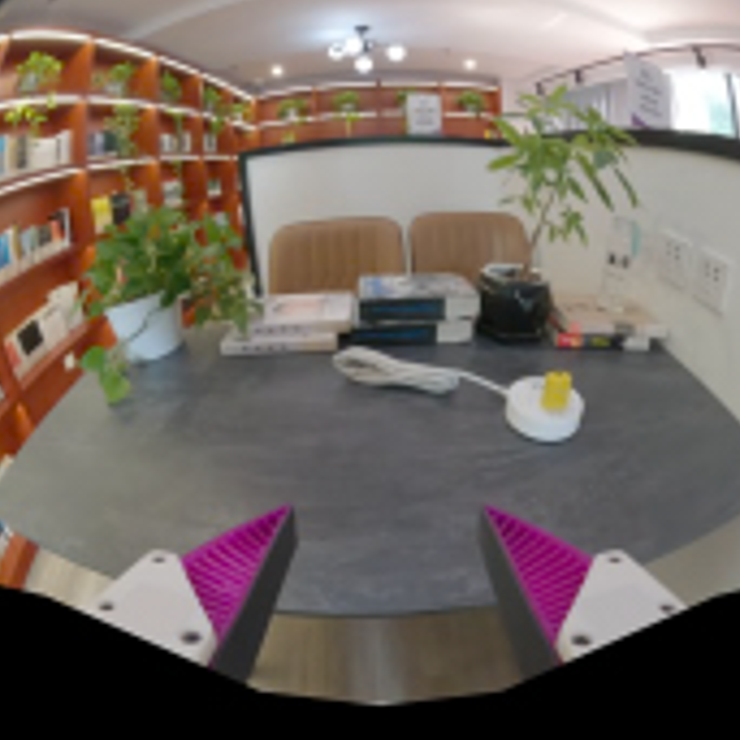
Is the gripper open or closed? The gripper is open.
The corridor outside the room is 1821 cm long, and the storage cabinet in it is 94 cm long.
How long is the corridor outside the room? 1821 cm
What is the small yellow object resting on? The small yellow object is on the round white object with the cable.
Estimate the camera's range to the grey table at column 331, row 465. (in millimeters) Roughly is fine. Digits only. 413
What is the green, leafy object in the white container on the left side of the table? A potted plant
